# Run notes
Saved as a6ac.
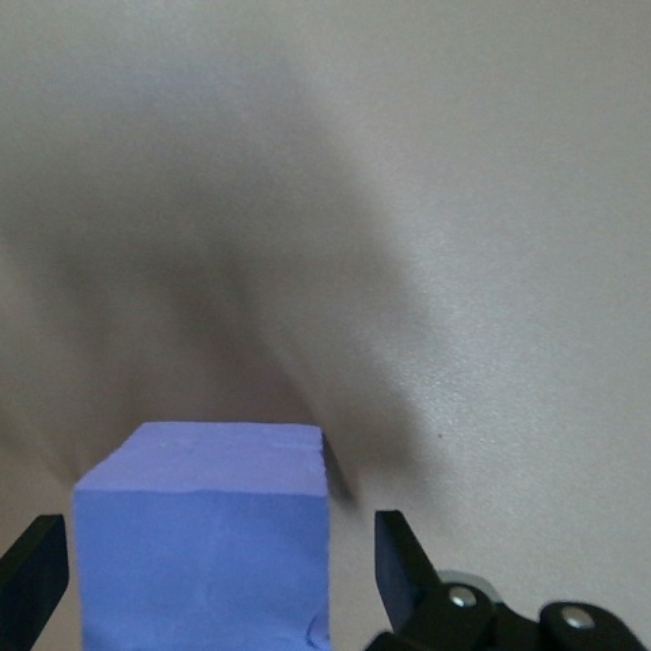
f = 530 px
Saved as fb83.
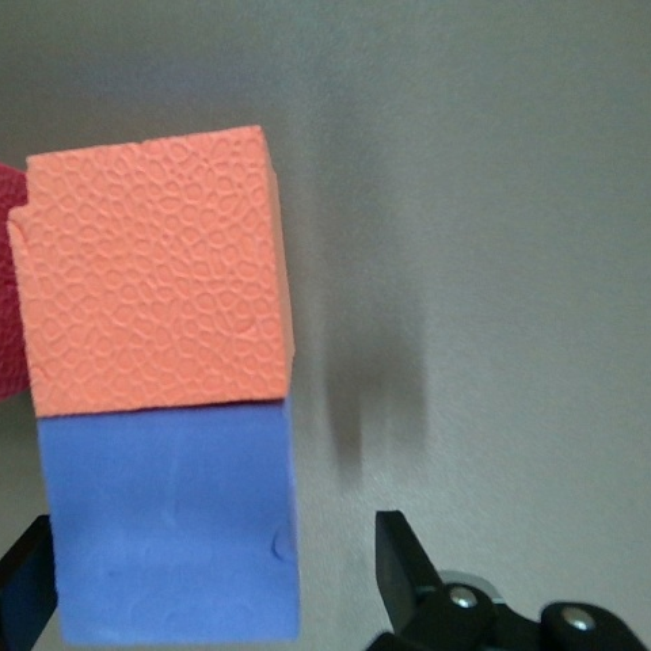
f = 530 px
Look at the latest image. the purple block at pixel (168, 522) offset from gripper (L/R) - left 0.4 inches
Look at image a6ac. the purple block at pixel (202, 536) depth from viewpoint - 4.7 inches
